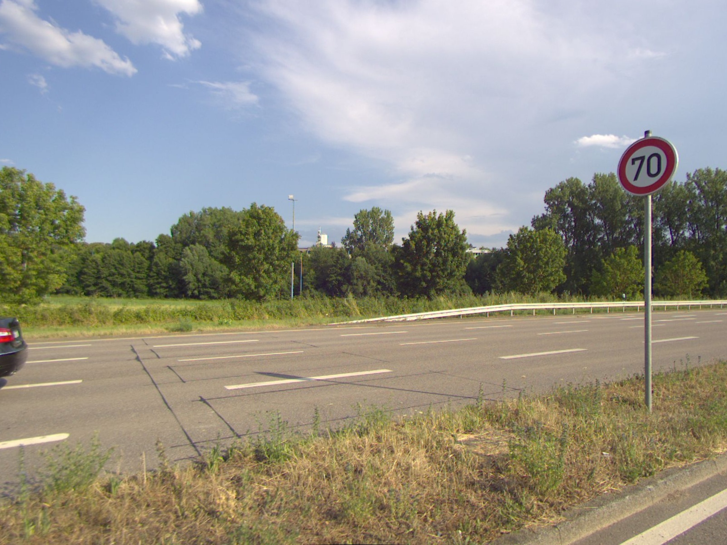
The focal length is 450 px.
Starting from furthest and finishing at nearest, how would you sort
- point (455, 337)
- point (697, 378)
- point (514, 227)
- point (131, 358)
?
1. point (514, 227)
2. point (455, 337)
3. point (131, 358)
4. point (697, 378)

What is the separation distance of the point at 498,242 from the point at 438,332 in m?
38.6

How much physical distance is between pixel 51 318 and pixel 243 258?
49.2 feet

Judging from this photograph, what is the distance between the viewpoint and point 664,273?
214 feet

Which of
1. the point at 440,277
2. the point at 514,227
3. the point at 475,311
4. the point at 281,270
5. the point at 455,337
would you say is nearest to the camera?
the point at 455,337

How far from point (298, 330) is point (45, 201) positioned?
20.6 meters

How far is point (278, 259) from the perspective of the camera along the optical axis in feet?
108

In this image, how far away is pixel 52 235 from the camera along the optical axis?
26.5 meters

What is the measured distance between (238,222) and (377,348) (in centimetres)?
2388

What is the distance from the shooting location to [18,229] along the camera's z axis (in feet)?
82.4

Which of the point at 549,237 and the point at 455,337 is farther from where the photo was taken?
the point at 549,237

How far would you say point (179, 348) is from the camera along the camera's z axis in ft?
36.0

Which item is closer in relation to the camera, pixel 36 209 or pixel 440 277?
pixel 36 209

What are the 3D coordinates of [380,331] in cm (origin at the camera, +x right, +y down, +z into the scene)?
(59, 197, 1562)

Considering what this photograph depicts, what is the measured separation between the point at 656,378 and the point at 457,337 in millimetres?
7321

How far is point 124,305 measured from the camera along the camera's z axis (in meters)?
20.6

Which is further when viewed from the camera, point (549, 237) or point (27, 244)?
point (549, 237)

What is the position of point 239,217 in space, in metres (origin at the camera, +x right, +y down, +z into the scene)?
(-8.99, -3.79, 32.23)

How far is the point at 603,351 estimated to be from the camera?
32.4ft

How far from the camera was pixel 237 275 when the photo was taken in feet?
107

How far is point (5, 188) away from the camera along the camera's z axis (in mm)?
24753

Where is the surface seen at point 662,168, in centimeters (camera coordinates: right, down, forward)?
(312, -105, 472)

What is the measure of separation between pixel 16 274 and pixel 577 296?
38.0 m
